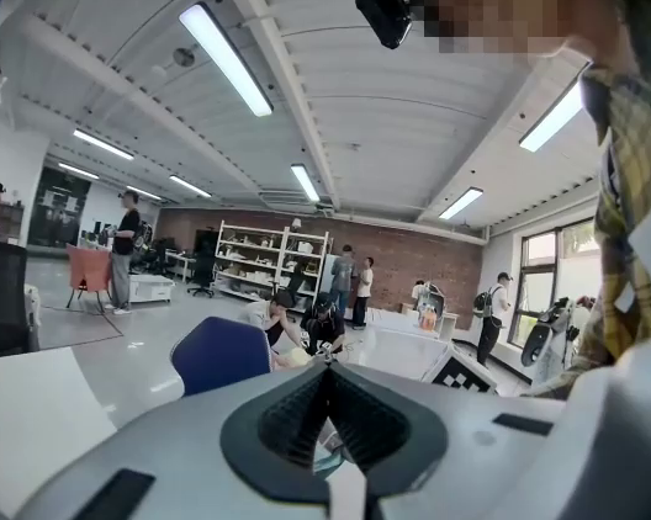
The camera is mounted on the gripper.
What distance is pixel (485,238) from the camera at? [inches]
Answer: 141.4
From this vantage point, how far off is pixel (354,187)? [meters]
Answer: 3.576
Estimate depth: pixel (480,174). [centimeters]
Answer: 210.4
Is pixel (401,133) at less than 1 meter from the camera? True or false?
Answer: False
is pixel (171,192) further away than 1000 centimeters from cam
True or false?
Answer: False
